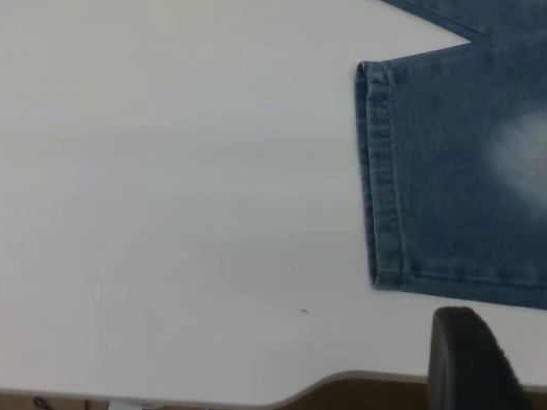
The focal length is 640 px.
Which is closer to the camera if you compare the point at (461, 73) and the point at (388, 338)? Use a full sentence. In the depth comparison of the point at (461, 73) and the point at (388, 338), the closer one is the point at (388, 338).
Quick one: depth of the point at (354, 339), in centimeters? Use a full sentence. The camera is separated from the point at (354, 339) by 40.8 centimetres.
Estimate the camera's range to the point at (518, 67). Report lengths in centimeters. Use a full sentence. Measured from the camera, the point at (518, 67) is 47.3 centimetres away.
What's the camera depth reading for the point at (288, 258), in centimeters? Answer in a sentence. The distance between the camera and the point at (288, 258) comes out to 43.3 centimetres.
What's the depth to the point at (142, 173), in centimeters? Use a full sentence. The distance between the lens and the point at (142, 173) is 45.9 centimetres.
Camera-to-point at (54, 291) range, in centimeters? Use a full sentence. The photo places the point at (54, 291) at a depth of 42.3 centimetres.
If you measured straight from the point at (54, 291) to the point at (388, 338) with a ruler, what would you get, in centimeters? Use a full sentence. The vector from the point at (54, 291) to the point at (388, 338) has a length of 21.9 centimetres.
